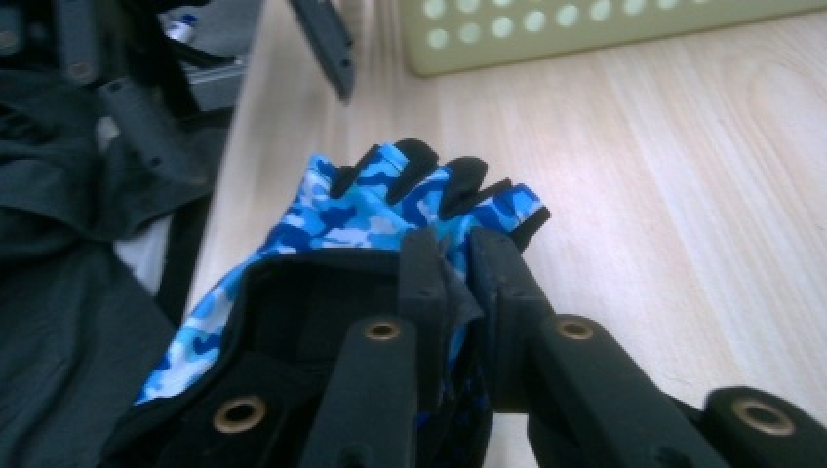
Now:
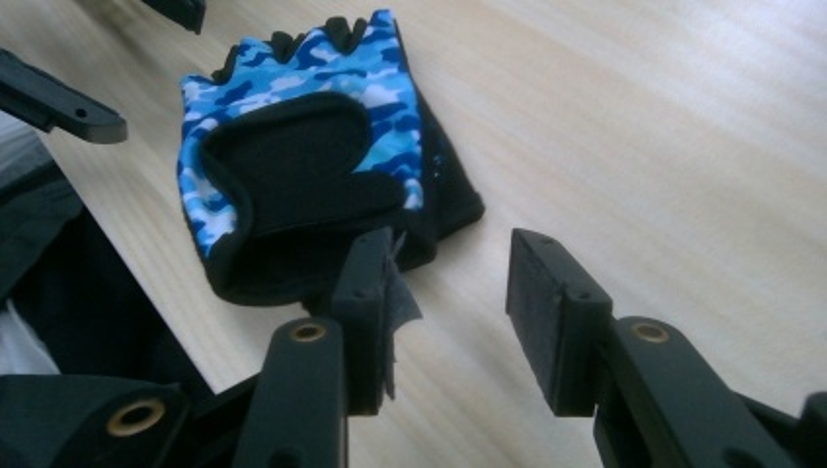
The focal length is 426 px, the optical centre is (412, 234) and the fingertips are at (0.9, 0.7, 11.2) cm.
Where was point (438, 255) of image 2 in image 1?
out of view
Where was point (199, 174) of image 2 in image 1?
[229, 297]
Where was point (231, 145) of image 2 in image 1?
[279, 280]
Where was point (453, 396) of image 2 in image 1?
out of view
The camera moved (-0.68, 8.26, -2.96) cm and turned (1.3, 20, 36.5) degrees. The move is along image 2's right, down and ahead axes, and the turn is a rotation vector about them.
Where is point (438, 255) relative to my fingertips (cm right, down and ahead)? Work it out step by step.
In image 1: out of view, so can't triangulate
Depth: about 14.8 cm
Right of the camera = (x - centre x) * depth / focal length = (438 - 412) * 14.8 / 426 = 0.9 cm
Down from the camera = (y - centre y) * depth / focal length = (255 - 234) * 14.8 / 426 = 0.7 cm
From the fingertips = (right, down, depth) - fingertips = (0.9, 0.7, 14.8) - (0.9, 0.7, 11.2) = (0.0, 0.0, 3.6) cm
Between the fingers? no
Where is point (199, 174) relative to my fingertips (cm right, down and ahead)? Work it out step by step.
In image 1: (229, 297)
Lens distortion: small
With the camera's turn undone = (229, 297) rotated by (-1.3, -20, -36.5) degrees = (126, 493)
Shift in y = 493 - 174 = 319 px
Pixels from centre = 493 - 234 = 259 px
Depth = (focal length * move down - pixels from centre * move ahead) / shift = (426 * 8.26 - 259 * (-2.96)) / 319 = (3518.76 - (-766.64)) / 319 = 4285.4 / 319 = 13.4 cm
Right of the camera = (x - centre x) * depth / focal length = (199 - 412) * 13.4 / 426 = -6.7 cm
Down from the camera = (y - centre y) * depth / focal length = (174 - 234) * 13.4 / 426 = -1.9 cm
From the fingertips = (right, down, depth) - fingertips = (-6.7, -1.9, 13.4) - (0.9, 0.7, 11.2) = (-7.6, -2.6, 2.2) cm
Between the fingers? no
